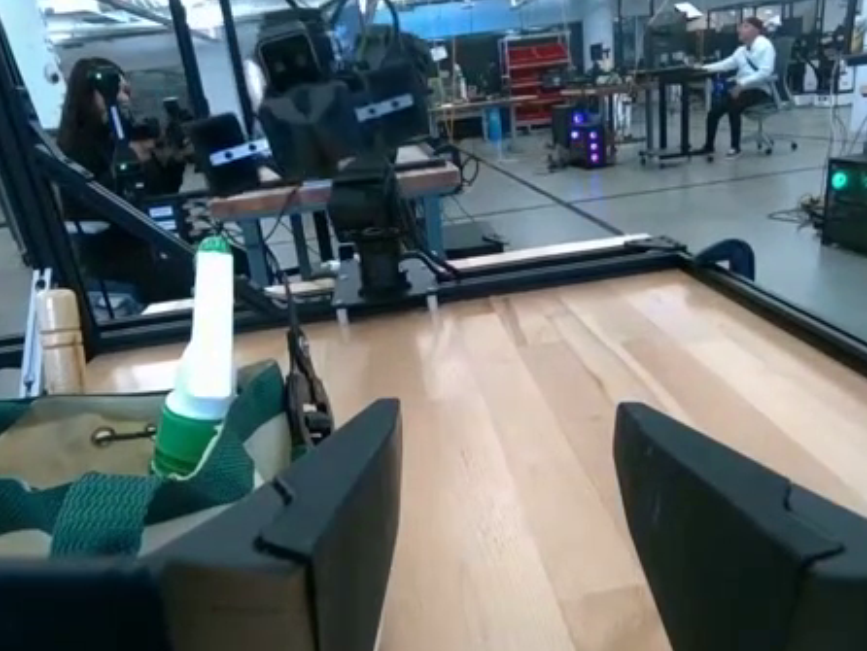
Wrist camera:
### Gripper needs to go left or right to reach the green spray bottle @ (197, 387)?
Easy: left.

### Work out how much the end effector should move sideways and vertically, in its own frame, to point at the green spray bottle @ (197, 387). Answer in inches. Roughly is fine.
You'd move 4 in left and 2 in down.

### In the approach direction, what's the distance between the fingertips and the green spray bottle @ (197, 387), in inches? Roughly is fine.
4 in or so.

